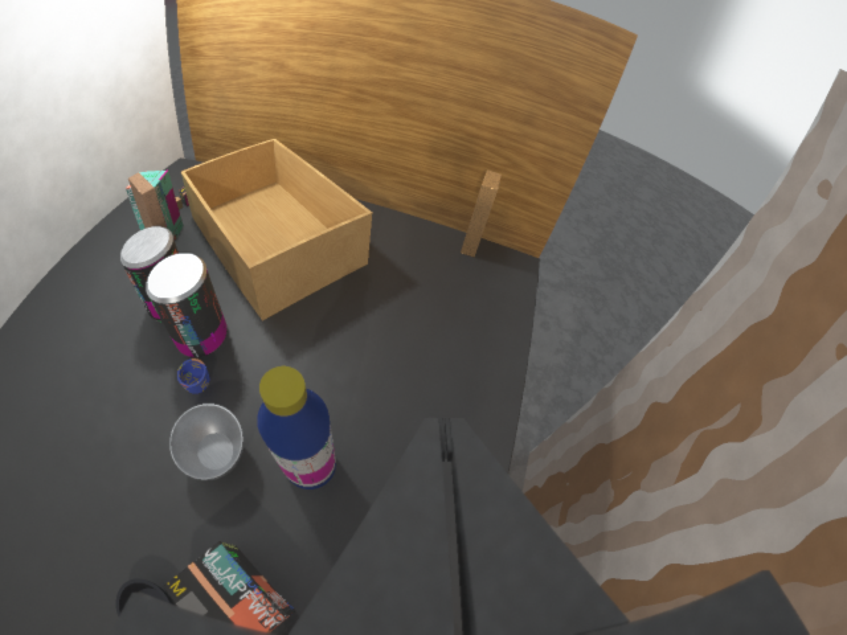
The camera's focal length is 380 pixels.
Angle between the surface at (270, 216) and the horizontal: 0°
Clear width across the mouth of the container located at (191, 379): 32 mm
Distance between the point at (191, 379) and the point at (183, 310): 93 mm
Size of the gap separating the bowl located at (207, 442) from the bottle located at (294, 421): 35 mm
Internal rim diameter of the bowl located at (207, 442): 77 mm
